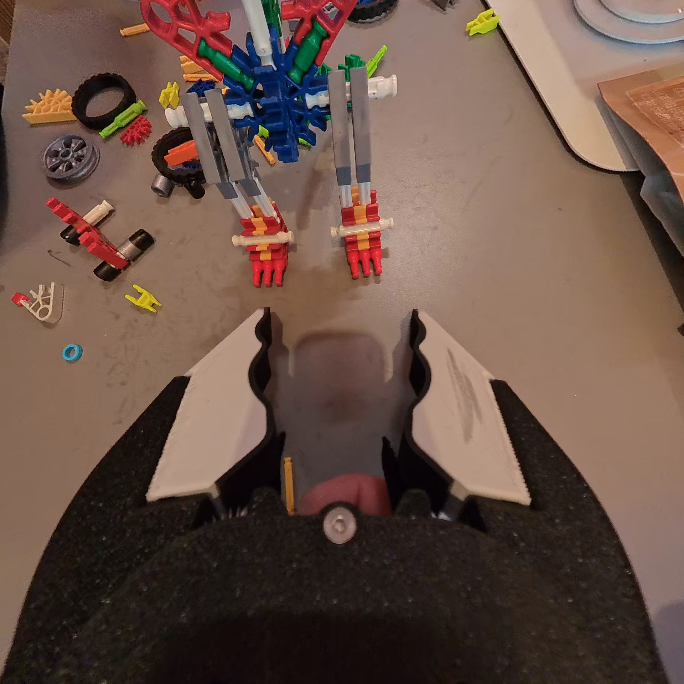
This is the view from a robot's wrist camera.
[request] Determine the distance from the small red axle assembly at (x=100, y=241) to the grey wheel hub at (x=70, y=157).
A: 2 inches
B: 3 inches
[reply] B: 3 inches
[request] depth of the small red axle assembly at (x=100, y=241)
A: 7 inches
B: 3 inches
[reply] A: 7 inches
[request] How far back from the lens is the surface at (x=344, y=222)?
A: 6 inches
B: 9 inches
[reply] A: 6 inches
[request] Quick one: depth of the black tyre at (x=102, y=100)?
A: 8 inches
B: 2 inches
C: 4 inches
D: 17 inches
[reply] A: 8 inches
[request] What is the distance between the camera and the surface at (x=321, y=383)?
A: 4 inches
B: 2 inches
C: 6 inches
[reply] C: 6 inches
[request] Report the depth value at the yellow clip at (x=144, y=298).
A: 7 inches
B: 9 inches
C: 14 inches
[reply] A: 7 inches
